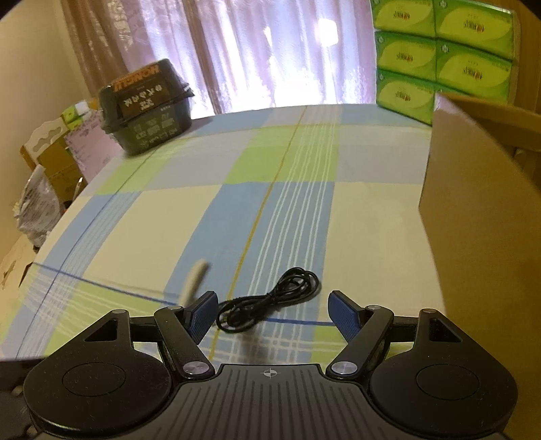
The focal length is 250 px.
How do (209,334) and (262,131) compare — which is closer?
(209,334)

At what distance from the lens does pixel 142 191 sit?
0.36 meters

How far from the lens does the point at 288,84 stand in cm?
118.8

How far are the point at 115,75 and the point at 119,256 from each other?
1621mm

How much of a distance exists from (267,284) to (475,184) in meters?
0.17

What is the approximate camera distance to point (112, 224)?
32.0cm

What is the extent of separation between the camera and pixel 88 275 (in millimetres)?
259

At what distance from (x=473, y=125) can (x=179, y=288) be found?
0.26m

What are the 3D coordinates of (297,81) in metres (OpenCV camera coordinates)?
(0.148, -0.814, 1.167)

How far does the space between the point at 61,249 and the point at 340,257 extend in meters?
0.41

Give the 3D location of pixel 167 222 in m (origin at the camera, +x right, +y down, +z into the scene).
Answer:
(-0.126, -0.014, 0.295)

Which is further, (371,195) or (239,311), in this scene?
(371,195)

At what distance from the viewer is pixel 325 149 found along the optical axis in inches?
13.47

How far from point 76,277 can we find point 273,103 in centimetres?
133.1

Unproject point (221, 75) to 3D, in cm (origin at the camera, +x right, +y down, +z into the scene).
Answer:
(-25.7, -85.5, 115.9)

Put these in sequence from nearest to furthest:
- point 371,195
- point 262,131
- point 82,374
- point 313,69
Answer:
point 82,374
point 371,195
point 262,131
point 313,69

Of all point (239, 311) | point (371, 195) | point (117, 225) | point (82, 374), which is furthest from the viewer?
point (117, 225)

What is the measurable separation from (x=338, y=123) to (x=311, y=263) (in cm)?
29.5

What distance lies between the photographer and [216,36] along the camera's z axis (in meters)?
0.99

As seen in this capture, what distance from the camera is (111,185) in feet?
1.34

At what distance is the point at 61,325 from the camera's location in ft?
0.69

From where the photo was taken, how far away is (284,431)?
0.04m

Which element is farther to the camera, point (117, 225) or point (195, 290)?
point (117, 225)
